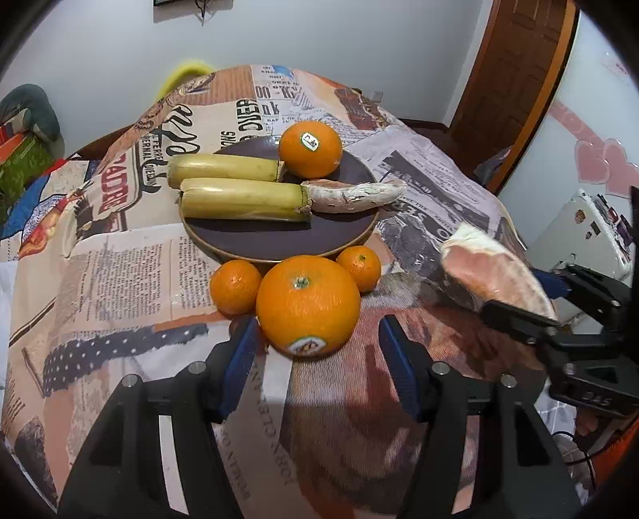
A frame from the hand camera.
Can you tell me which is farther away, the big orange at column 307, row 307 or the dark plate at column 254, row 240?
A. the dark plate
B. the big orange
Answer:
A
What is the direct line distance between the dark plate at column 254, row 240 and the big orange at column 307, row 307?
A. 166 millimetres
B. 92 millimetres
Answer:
B
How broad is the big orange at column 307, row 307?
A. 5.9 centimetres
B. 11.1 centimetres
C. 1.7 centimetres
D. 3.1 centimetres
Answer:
A
